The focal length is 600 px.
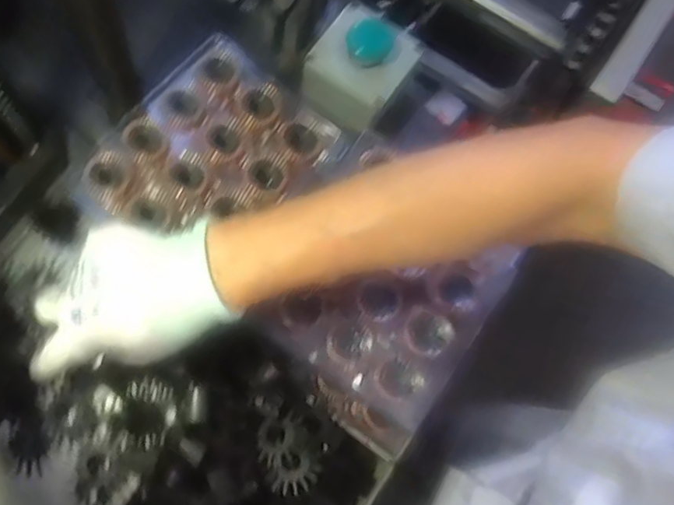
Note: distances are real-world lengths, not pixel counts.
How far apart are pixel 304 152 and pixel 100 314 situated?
0.744 ft

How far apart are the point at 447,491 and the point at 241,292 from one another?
314 millimetres

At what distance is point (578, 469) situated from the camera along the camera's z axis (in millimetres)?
359

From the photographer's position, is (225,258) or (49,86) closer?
(225,258)

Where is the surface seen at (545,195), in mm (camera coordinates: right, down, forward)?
(107, -30, 331)

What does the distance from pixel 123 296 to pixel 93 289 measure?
2.1cm

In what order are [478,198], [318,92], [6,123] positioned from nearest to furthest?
[478,198]
[6,123]
[318,92]

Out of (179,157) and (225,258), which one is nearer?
(225,258)

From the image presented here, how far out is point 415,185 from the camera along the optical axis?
0.340 meters

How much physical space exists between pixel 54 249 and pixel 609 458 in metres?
0.433

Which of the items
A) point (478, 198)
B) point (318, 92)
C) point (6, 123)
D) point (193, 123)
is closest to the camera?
point (478, 198)

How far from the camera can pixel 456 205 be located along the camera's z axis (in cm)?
33.8

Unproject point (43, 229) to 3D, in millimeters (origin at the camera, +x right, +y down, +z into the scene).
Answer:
(-256, -20, 494)

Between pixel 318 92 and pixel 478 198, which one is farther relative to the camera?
pixel 318 92

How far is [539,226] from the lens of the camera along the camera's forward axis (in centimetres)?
34.4

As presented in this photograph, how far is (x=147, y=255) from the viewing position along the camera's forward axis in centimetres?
36.1

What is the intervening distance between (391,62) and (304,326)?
23.6 centimetres

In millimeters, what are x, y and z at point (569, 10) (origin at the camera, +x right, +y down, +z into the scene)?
(291, -309, 812)

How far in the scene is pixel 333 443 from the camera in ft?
1.650

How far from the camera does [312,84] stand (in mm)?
536

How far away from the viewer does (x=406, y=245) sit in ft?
1.143

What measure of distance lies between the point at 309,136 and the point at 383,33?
0.108 metres

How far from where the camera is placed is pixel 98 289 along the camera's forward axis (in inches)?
13.94
